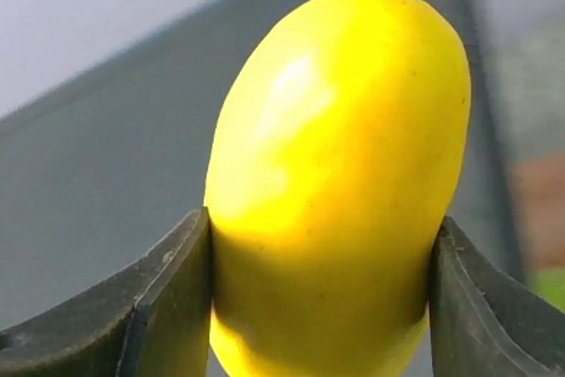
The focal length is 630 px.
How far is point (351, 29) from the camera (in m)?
0.114
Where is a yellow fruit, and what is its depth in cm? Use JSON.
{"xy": [341, 126], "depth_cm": 11.1}
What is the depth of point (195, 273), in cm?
10.7
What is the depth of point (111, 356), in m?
0.073
